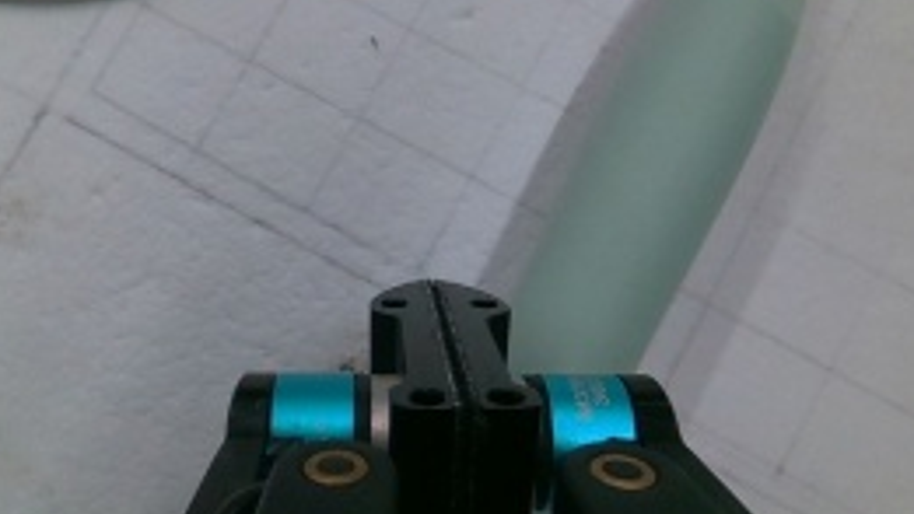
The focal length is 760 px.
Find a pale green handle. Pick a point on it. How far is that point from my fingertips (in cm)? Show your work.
Where the fingertips would meet: pixel (426, 354), depth ≈ 11.2 cm
Pale green handle: pixel (674, 124), depth ≈ 12.7 cm
Ahead = object depth − fingertip depth = 12.7 − 11.2 = 1.5 cm
Right of the fingertips ≈ 4.3 cm
Down from the fingertips ≈ -3.8 cm
Straight-line distance = √(ahead² + right² + down²) = √(1.5² + 4.3² + (-3.8)²) = 5.9 cm
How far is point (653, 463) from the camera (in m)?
0.07
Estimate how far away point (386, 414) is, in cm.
8.0
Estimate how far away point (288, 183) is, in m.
0.14
